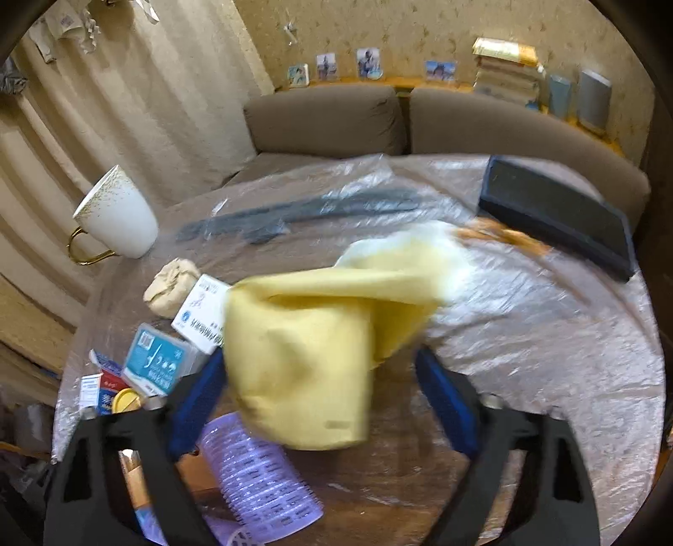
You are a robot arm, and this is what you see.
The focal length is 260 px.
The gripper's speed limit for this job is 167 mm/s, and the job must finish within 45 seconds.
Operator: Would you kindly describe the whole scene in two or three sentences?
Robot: A two-fingered gripper reaches over a plastic-covered table, with a yellow cloth between its fingers. Around it are a white mug with a gold handle, small boxes, a purple hair roller and a dark rectangular object. Beyond the table are a brown sofa, beige curtains, and a ledge with small photos and a stack of books.
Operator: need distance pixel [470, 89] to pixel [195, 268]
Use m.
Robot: About 1.089 m
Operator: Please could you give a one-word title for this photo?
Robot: Tabletop
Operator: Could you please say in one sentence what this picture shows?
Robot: A gripper is holding a yellow cloth above a cluttered table covered in clear plastic, with a brown sofa behind it.
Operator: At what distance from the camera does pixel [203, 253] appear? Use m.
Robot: About 0.240 m
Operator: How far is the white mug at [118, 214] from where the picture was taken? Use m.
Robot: About 0.229 m
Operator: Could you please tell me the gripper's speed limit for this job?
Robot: 167 mm/s
